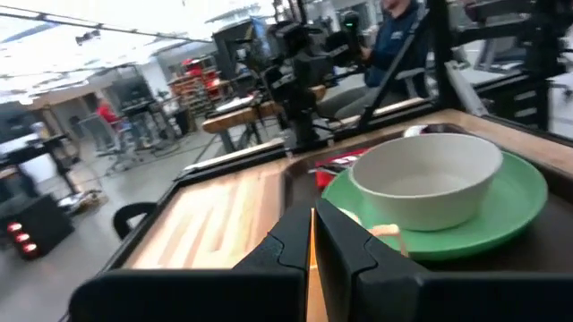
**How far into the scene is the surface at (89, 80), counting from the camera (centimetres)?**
452.0 centimetres, roughly.

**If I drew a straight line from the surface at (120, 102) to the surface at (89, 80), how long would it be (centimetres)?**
51.9 centimetres or so.

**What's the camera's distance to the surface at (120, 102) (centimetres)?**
Close to 470.3 centimetres.

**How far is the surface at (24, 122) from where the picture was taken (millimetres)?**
Roughly 3511 millimetres.

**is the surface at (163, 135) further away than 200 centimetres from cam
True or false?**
True.

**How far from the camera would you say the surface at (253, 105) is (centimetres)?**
It's roughly 172.7 centimetres from the lens.

